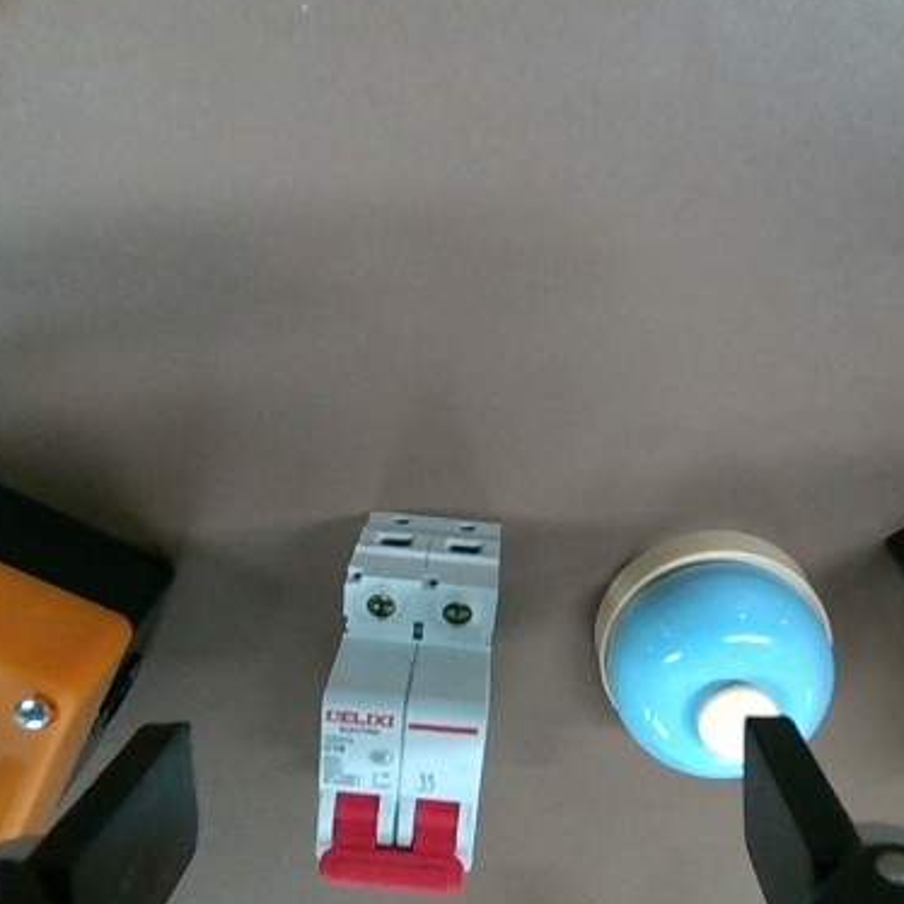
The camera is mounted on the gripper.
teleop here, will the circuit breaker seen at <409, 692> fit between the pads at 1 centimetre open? No
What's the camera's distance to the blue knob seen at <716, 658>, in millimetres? The depth is 227 millimetres.
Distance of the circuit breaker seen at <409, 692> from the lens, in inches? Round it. 8 inches, roughly.
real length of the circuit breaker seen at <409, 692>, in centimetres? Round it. That's around 9 centimetres.
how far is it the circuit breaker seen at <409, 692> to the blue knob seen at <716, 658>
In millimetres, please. I get 76 millimetres.
